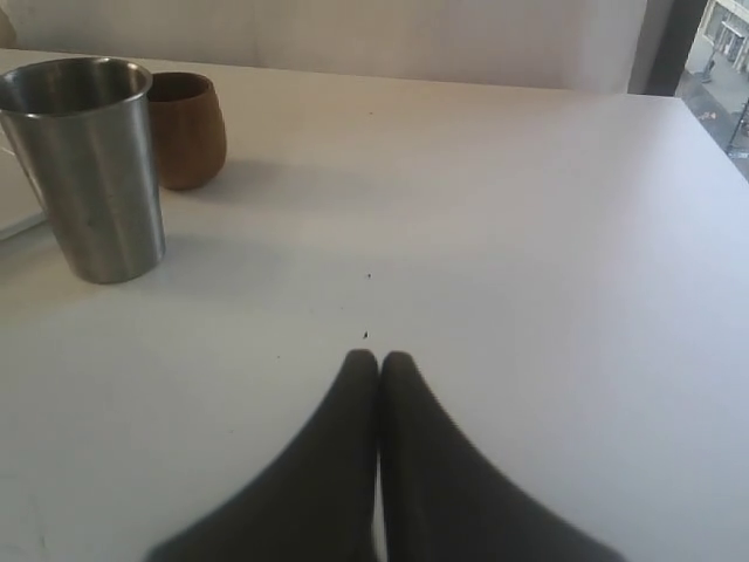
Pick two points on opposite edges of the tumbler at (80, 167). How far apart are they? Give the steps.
True size ≈ 13.4 cm
Opposite edges: (72, 59), (90, 281)
Apparent size = √((90 - 72)² + (281 - 59)²) = 223 px
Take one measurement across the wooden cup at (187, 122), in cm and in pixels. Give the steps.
True size ≈ 9.2 cm
Opposite edges: (182, 72), (194, 189)
Apparent size = √((194 - 182)² + (189 - 72)²) = 118 px
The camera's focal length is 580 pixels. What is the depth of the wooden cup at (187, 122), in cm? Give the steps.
Distance = focal length × true size / apparent size = 580 × 9.2 / 118 = 45.2 cm
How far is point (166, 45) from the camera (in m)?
0.712
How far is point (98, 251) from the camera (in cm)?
34.7
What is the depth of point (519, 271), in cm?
39.2
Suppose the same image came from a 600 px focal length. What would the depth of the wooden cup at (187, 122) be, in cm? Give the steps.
Distance = focal length × true size / apparent size = 600 × 9.2 / 118 = 46.8 cm
